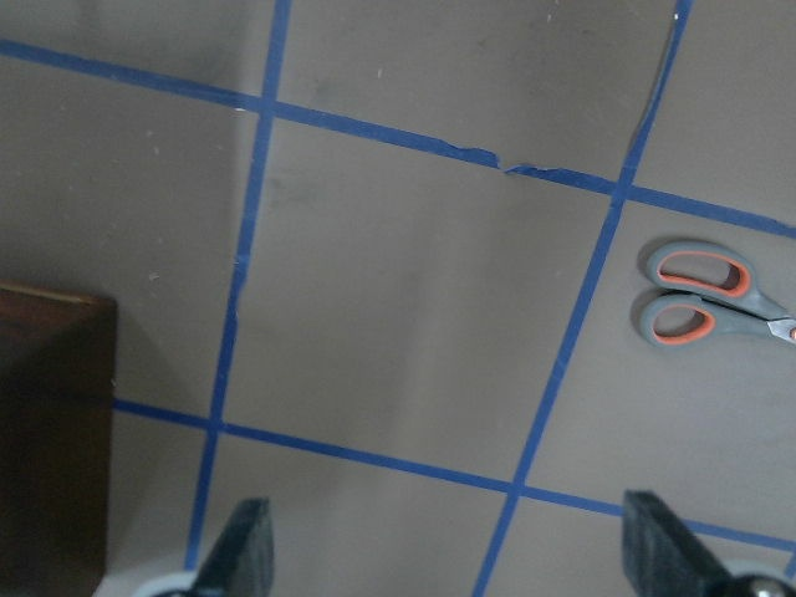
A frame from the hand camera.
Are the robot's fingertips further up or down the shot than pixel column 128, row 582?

up

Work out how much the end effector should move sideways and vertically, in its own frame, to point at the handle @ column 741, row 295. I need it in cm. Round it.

right by 22 centimetres, up by 4 centimetres

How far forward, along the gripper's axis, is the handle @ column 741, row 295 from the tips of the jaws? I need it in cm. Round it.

24 centimetres

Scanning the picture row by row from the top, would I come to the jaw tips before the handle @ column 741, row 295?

no

